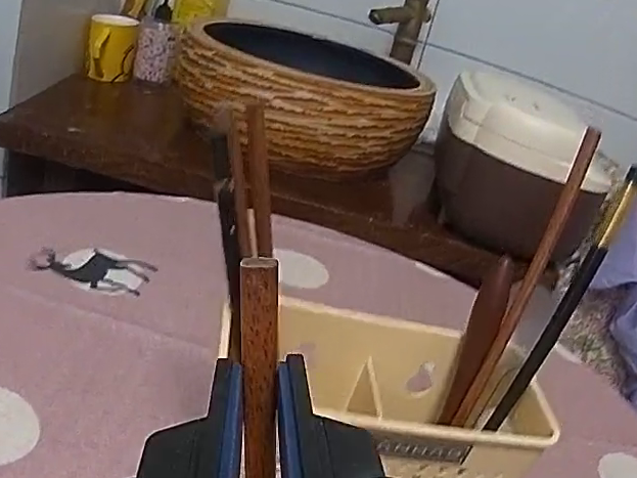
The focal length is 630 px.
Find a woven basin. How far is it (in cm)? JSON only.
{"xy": [340, 109], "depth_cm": 76.4}
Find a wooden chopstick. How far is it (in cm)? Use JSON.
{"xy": [261, 289], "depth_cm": 11.5}
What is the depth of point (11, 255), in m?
0.517
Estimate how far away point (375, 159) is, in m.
0.837
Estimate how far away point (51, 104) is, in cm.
88.7
